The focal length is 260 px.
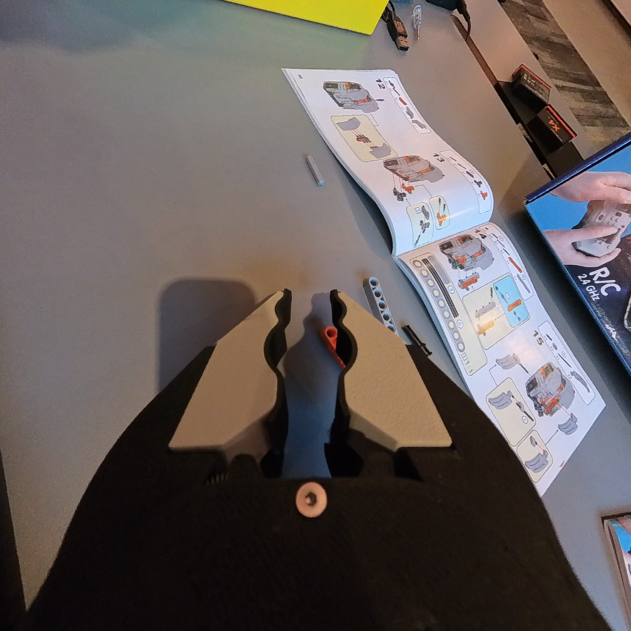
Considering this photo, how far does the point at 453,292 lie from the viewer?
19.2 cm

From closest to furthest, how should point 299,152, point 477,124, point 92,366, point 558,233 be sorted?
1. point 92,366
2. point 299,152
3. point 558,233
4. point 477,124

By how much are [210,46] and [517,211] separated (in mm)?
309

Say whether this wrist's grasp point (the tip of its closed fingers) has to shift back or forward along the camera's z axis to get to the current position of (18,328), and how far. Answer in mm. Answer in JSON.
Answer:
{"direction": "back", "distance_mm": 41}

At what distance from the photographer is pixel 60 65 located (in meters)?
0.154

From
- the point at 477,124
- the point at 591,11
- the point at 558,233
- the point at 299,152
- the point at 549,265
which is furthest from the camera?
the point at 591,11

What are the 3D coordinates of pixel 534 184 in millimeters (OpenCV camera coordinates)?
(247, -147, 299)

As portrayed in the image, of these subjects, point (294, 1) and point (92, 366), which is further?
point (294, 1)

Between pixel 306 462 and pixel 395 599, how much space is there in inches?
3.98

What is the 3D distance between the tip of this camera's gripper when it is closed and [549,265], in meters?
0.257

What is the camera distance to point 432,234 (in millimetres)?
205

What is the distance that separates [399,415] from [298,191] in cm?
16.4

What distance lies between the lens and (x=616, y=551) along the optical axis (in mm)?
178

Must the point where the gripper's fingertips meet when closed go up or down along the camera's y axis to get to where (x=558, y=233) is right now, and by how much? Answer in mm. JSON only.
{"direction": "up", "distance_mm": 56}

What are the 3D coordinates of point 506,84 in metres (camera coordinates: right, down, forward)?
(0.258, -0.312, 0.358)

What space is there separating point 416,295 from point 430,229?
5.4 cm

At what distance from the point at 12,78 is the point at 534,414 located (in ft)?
1.252

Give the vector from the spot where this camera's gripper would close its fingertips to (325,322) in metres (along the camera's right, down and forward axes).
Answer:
(0.008, 0.017, 0.008)

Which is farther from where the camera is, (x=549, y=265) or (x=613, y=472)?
(x=549, y=265)

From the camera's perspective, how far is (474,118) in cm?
29.9

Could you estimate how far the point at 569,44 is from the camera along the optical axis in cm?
300.9

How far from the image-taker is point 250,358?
0.089 metres

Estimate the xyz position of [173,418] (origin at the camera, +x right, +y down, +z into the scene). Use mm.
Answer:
(-37, 27, 69)

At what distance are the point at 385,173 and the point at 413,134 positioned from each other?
7.7cm

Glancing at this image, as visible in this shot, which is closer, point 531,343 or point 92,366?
point 92,366

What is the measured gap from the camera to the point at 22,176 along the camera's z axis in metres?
0.130

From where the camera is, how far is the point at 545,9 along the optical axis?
3.111m
